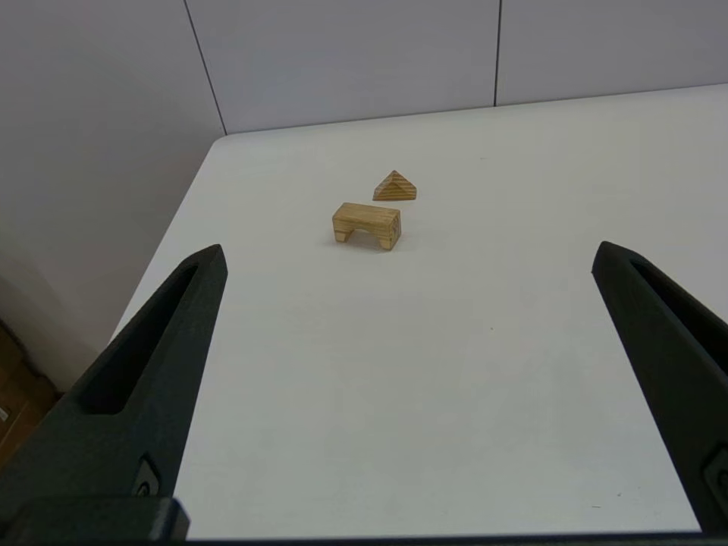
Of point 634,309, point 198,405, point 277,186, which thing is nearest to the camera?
point 634,309

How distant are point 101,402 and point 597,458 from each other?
0.303 m

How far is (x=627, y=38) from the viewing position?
2.107 ft

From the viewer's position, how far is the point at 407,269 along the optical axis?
0.452 metres

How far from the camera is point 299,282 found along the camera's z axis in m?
0.456

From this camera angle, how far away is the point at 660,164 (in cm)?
54.0

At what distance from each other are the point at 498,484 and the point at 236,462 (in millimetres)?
170

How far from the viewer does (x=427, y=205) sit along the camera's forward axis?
1.730 ft

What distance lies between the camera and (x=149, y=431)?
7.8cm

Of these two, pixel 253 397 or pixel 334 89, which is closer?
pixel 253 397

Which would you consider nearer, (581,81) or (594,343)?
(594,343)

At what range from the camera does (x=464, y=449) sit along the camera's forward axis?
0.313 meters

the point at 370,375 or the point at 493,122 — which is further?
the point at 493,122

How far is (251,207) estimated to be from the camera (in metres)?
0.562

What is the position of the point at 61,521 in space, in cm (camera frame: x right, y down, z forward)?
(-3.6, 2.9, 5.8)

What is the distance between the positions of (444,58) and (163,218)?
0.523 metres

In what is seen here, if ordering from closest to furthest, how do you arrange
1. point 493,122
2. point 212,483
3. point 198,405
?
point 212,483, point 198,405, point 493,122

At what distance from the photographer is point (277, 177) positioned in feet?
1.993

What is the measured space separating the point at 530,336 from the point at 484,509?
14.2 cm

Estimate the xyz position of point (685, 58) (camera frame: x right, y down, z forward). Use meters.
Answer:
(0.445, -0.296, 0.658)

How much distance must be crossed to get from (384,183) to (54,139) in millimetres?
536

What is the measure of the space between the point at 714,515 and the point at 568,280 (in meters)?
0.365

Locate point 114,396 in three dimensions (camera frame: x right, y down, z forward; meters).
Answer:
(-0.042, 0.021, 0.083)
